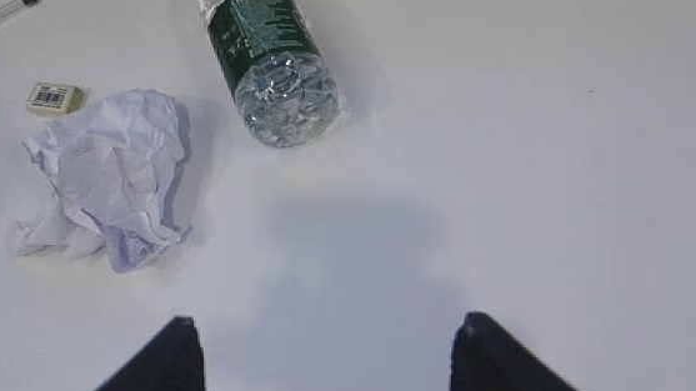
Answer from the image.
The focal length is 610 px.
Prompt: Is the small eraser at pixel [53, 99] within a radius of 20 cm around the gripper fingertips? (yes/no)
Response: no

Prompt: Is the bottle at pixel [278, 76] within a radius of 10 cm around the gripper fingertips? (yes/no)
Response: no

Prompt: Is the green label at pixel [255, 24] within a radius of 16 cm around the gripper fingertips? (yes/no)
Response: no

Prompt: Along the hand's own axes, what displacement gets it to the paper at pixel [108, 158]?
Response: 11.5 cm left, then 4.5 cm down, then 22.5 cm forward

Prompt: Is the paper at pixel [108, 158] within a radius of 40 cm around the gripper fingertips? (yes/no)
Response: yes

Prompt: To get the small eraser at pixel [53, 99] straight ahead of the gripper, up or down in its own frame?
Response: down

